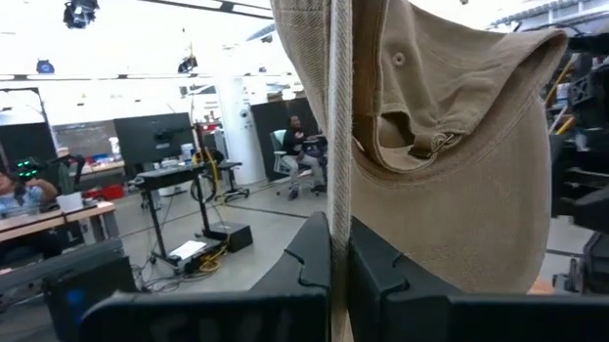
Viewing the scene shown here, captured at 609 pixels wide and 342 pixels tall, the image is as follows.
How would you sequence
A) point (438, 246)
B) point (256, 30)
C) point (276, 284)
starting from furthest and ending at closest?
point (256, 30), point (438, 246), point (276, 284)

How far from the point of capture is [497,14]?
14.723ft

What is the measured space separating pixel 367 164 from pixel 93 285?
275.9cm

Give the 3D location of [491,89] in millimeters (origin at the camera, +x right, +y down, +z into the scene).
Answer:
(96, -42, 161)

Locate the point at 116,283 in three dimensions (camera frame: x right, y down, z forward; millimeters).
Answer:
(-1415, 852, 2378)

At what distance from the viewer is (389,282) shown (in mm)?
62

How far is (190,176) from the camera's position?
10.680 ft

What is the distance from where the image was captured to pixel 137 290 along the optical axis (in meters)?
2.521

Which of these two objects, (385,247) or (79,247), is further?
(79,247)

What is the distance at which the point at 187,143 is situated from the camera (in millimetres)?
3427

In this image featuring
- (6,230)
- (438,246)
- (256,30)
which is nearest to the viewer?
(438,246)

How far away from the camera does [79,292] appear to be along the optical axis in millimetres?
2213

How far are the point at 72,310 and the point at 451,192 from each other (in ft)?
9.164

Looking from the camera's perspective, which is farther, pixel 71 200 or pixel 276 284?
pixel 71 200

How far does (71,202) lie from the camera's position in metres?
2.386

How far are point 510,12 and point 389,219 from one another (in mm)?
5688

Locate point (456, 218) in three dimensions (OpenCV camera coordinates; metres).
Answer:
(0.077, 0.024, 0.157)

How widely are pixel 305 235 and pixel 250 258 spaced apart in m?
3.226

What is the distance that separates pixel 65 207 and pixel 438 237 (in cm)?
288.9

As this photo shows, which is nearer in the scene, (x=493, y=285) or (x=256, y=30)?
(x=493, y=285)

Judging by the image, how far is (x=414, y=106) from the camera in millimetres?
163

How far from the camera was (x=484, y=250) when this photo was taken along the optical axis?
0.160 meters
